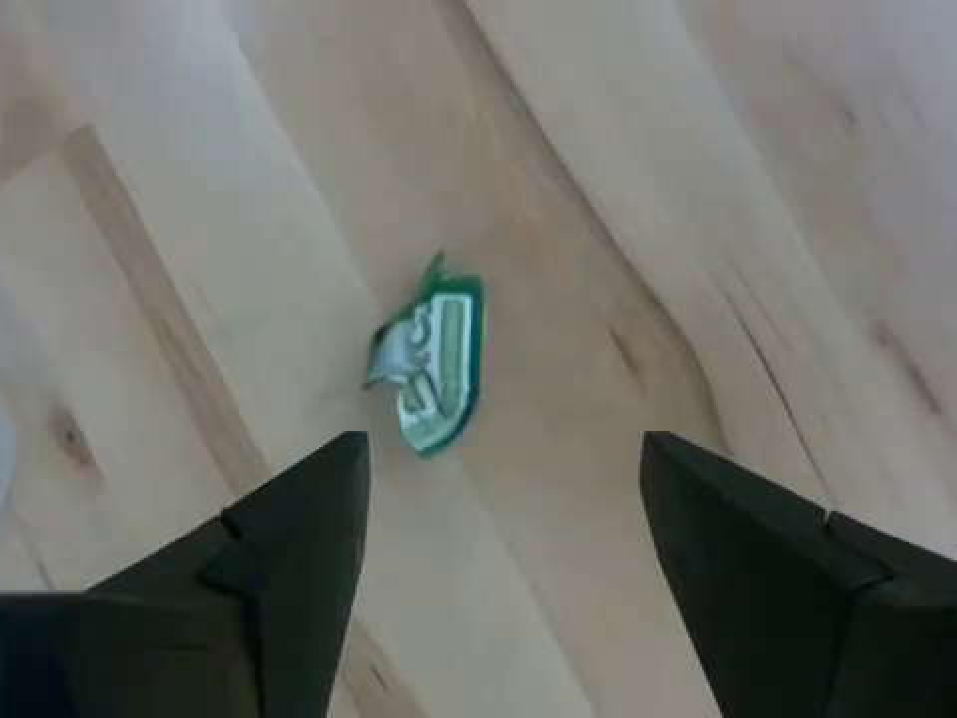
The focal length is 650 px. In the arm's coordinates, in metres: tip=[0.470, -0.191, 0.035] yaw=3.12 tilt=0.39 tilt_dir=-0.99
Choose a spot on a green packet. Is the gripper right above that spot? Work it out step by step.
Green packet: pixel (431, 375)
Going straight down, the gripper lands at: (544, 432)
Error right in the picture ≈ -0.023 m
Error up in the picture ≈ 0.014 m
Picture right, in the arm's axes = (cos(yaw), sin(yaw)) = (cos(3.12), sin(3.12)) = (-1.000, 0.022)
Picture up, in the arm's axes = (-sin(yaw), cos(yaw)) = (-0.022, -1.000)
Move = error right × picture right + error up × picture up = -0.023 × (-1.000, 0.022) + 0.014 × (-0.022, -1.000) = (0.023, -0.015) m
New position = tip + move = (0.470, -0.191) + (0.023, -0.015) = (0.493, -0.206) m
Length of the move = √(0.023² + (-0.015)²) = 0.027 m
Lined up (within 0.02 m)? 0.027 ≥ 0.02, so no
